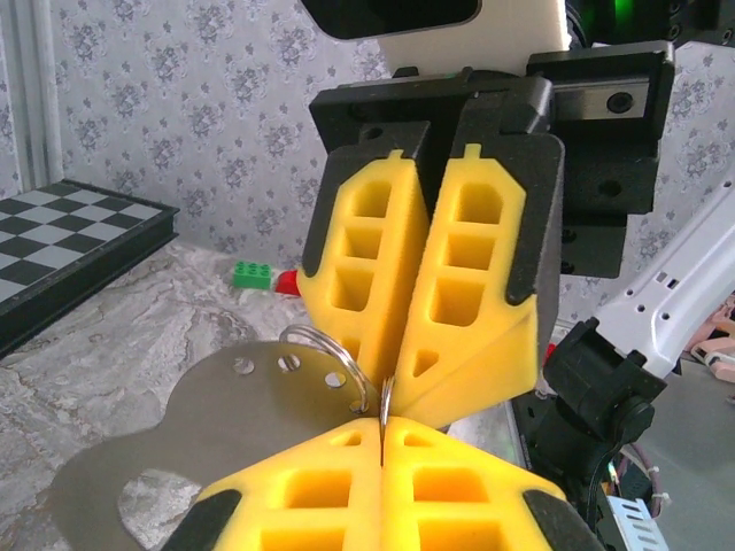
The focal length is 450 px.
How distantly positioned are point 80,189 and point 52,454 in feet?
1.43

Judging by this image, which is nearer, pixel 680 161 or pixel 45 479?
pixel 45 479

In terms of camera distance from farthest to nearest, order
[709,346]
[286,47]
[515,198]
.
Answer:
1. [709,346]
2. [286,47]
3. [515,198]

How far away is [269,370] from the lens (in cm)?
10.4

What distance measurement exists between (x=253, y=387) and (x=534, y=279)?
6.7 centimetres

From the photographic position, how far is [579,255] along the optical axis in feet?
0.47

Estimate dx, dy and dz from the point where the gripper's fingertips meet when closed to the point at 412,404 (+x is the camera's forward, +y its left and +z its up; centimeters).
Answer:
(0.0, -0.7, 0.8)

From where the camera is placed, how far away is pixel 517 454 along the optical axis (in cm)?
44.5

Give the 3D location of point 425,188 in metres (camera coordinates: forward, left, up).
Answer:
(0.120, -0.014, 0.023)

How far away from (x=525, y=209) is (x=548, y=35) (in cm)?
5.4

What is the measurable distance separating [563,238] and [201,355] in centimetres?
41.2

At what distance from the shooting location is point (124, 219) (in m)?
0.59

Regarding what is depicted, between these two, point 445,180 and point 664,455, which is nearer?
point 445,180

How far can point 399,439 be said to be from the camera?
0.261ft

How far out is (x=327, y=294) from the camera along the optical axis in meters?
0.11

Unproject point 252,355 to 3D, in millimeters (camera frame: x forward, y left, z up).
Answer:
(105, 28, -19)

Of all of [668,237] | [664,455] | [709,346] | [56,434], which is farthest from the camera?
[709,346]

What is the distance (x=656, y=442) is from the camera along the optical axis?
0.52 metres

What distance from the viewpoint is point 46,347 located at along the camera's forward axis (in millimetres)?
422

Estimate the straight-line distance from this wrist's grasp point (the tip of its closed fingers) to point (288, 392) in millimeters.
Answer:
25

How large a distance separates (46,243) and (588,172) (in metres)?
0.57

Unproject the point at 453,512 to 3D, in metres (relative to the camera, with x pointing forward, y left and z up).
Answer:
(0.059, -0.011, -0.031)

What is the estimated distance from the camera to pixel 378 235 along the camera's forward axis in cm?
11.1

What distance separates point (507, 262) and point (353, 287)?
38 mm

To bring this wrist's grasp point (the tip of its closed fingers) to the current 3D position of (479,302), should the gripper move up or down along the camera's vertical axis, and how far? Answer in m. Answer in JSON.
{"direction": "up", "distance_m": 0.029}

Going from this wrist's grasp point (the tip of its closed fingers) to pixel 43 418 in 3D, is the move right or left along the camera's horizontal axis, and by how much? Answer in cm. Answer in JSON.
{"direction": "left", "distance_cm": 26.7}
